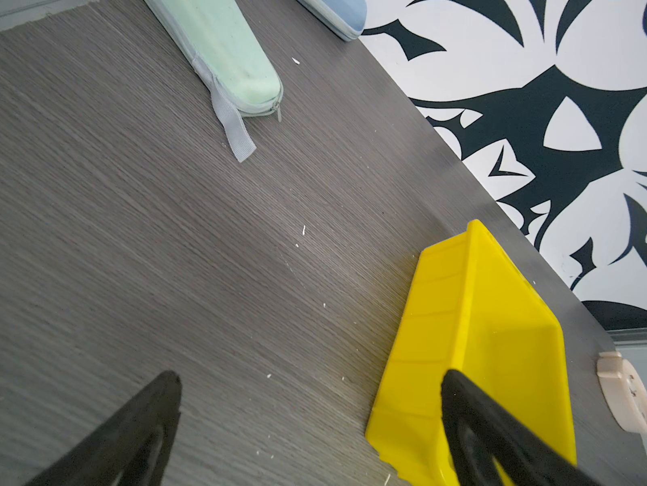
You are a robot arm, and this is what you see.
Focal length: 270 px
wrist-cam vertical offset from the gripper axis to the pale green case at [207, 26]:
0.131 m up
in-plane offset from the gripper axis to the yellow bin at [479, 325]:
0.238 m right / 0.172 m down
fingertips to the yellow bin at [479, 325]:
0.360 m
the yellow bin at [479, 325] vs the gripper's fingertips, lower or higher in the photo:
Higher
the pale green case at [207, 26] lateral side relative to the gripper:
Left
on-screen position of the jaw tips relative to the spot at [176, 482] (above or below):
Above
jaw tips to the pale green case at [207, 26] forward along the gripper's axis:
0.206 m
